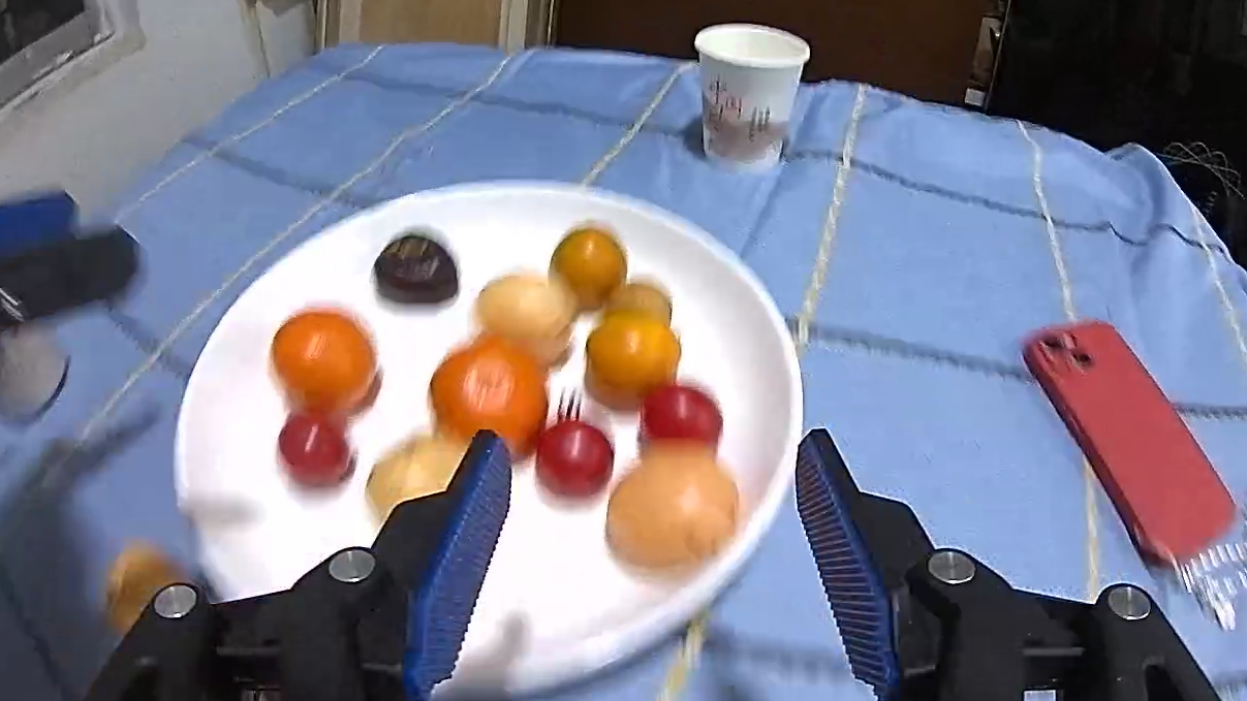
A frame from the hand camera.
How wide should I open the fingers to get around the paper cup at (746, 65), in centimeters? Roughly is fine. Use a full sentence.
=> The true width of the paper cup at (746, 65) is 6 cm.
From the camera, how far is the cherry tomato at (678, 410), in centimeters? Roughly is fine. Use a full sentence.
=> The cherry tomato at (678, 410) is at a depth of 23 cm.
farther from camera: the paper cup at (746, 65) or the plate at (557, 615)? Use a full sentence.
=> Comparing the paper cup at (746, 65) with the plate at (557, 615), the object at greater depth is the paper cup.
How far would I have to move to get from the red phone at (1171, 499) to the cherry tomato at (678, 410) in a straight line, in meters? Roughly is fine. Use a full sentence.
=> The segment joining the red phone at (1171, 499) and the cherry tomato at (678, 410) has a length of 0.24 m.
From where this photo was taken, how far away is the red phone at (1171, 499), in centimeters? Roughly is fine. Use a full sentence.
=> The z-distance from the camera to the red phone at (1171, 499) is 21 cm.
